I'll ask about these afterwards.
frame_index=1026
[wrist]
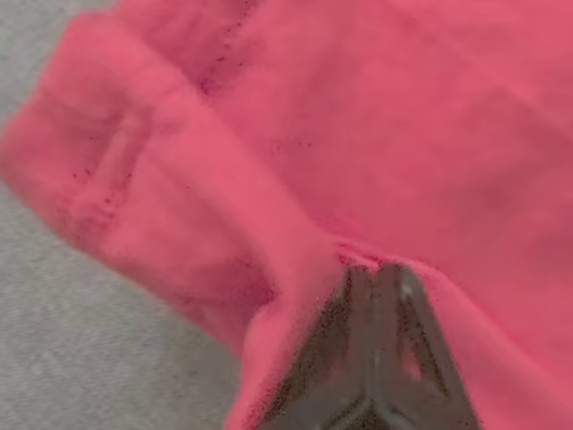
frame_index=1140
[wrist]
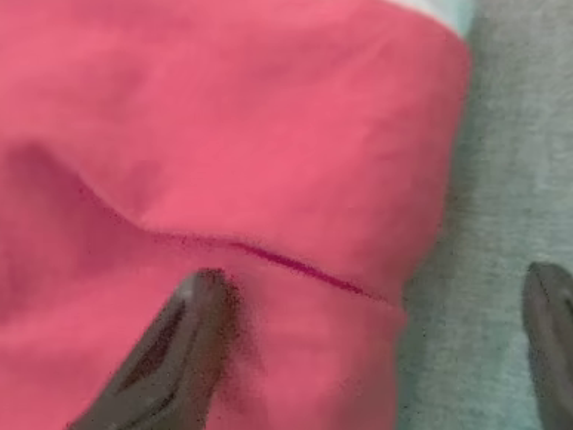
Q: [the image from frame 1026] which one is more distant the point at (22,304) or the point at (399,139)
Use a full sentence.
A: Of the two, the point at (22,304) and the point at (399,139), the farther is the point at (22,304).
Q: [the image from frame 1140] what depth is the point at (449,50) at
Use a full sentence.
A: The distance between the lens and the point at (449,50) is 110 mm.
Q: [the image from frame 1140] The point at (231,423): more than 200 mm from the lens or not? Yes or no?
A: No.
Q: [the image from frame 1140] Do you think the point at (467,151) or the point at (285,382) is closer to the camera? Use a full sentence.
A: Checking the point at (467,151) against the point at (285,382), the one with less depth is the point at (285,382).
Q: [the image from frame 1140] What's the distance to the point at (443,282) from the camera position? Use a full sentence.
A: The estimated depth of the point at (443,282) from the camera is 124 mm.
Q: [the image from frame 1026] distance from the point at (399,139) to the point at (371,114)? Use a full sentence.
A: A string stretched from the point at (399,139) to the point at (371,114) would measure 6 mm.
